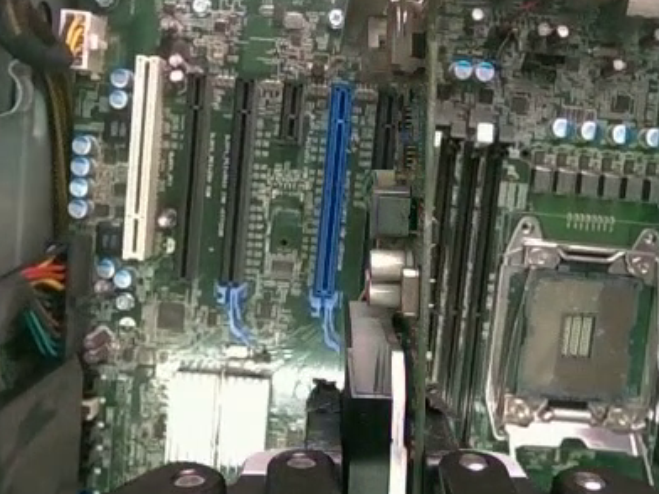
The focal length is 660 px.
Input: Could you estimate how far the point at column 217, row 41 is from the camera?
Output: 0.283 m
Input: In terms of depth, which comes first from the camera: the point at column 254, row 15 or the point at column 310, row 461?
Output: The point at column 310, row 461
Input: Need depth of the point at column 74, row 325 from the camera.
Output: 0.284 m
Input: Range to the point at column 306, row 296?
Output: 0.298 m
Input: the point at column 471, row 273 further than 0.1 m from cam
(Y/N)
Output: Y
